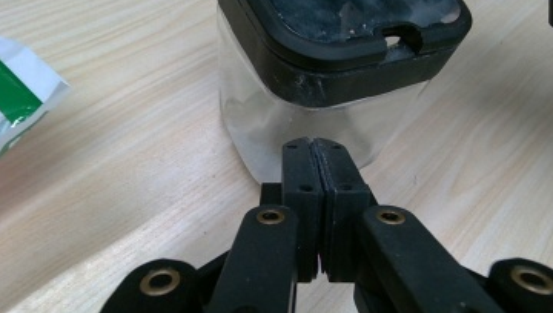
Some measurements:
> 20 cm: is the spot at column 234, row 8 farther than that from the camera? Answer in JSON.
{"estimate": false}
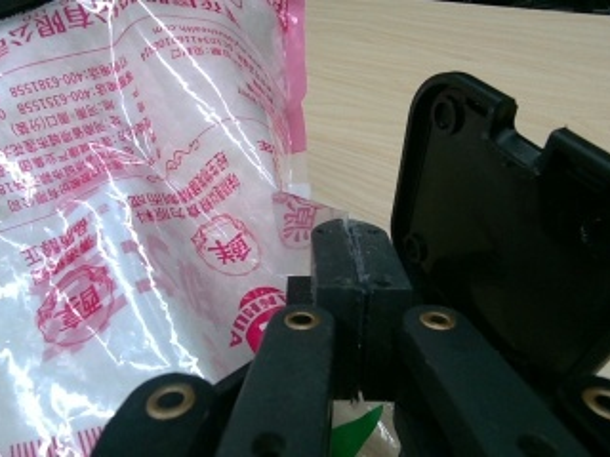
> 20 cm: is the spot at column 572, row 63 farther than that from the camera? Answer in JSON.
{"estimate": true}
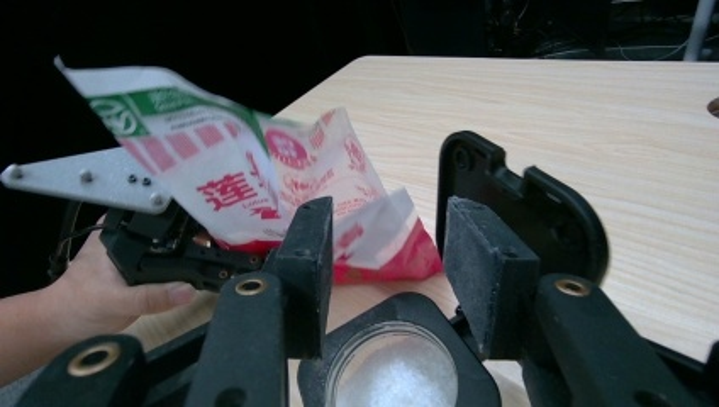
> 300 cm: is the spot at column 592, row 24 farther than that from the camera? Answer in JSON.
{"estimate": false}
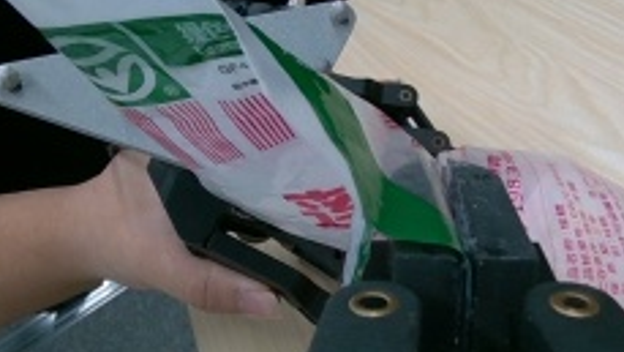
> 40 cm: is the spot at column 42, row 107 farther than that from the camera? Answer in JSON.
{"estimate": false}
